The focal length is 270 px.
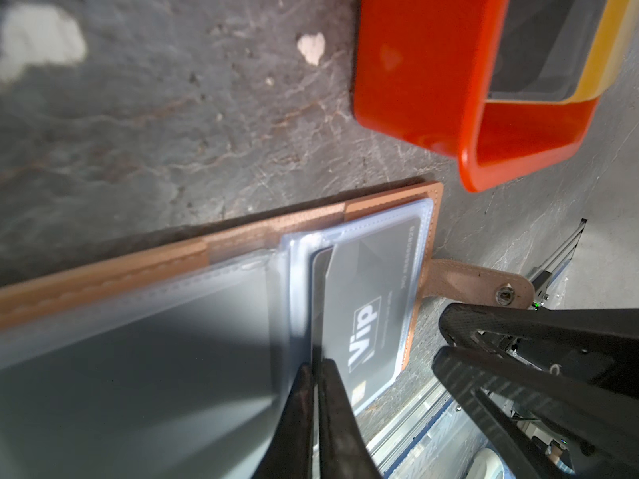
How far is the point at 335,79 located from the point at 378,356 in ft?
0.354

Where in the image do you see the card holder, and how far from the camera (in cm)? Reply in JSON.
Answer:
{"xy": [192, 323], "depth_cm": 6.2}

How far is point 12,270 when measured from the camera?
1.84 inches

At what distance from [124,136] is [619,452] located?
146 mm

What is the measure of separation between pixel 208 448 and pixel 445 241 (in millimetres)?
137

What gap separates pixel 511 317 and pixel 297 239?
10.1 centimetres

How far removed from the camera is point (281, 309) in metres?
0.078

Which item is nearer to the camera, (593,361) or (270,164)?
(270,164)

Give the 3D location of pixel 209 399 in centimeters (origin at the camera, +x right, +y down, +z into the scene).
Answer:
(-2.9, 3.9, 7.2)

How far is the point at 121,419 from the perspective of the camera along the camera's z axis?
5.9 centimetres

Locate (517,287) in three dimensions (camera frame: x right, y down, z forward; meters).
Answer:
(0.096, 0.022, 0.132)

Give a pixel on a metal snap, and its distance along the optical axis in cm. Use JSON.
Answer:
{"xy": [505, 295], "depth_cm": 13.5}

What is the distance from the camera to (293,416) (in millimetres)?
73

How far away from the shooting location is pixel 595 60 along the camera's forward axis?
0.080 m

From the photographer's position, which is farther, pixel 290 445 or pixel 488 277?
pixel 488 277

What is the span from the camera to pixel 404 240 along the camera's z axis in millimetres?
107

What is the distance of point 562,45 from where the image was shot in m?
0.068

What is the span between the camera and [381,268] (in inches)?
4.07

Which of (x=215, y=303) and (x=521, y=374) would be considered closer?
(x=215, y=303)
